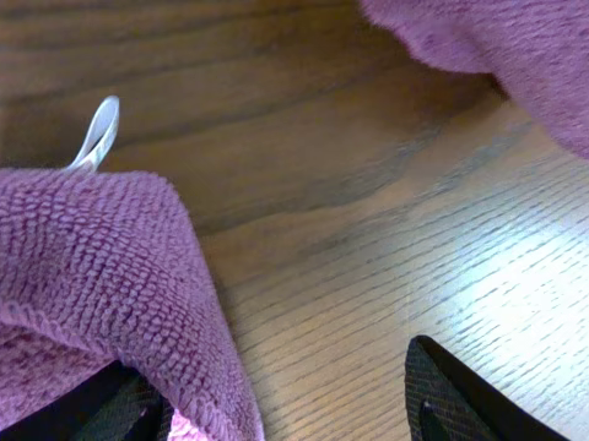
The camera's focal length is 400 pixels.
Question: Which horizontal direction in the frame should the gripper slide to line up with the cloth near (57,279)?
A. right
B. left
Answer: B.

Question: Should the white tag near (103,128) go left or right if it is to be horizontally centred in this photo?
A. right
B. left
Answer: A.

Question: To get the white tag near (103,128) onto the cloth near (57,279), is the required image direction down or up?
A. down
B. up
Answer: A.

